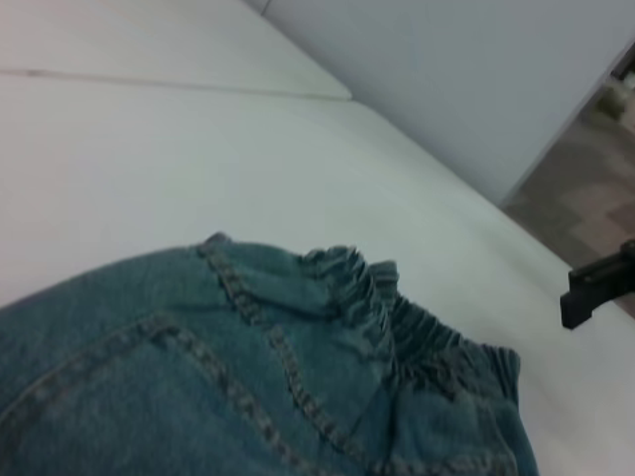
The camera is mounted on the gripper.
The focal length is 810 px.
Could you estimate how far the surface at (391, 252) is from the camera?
60.4 cm.

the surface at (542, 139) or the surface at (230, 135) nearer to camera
The surface at (230, 135), by the look of it.

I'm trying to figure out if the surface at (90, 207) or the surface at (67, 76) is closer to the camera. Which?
Looks like the surface at (90, 207).

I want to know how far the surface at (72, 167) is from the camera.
About 45.7 cm from the camera.

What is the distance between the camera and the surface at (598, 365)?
It's about 64.5 cm away.

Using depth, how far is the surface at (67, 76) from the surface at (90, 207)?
About 15.5 cm apart.

